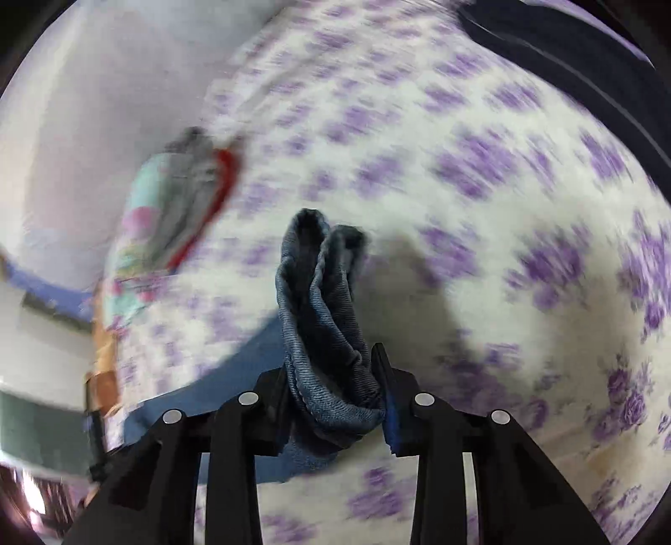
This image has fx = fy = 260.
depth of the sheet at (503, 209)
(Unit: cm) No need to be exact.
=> 15 centimetres
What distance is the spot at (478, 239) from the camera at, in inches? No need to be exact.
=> 6 inches
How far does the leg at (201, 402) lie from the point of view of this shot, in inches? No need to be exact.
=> 10 inches
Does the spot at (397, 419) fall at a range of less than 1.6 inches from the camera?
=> no
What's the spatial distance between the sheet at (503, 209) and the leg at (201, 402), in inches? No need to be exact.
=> 14 inches
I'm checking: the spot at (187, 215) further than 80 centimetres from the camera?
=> no
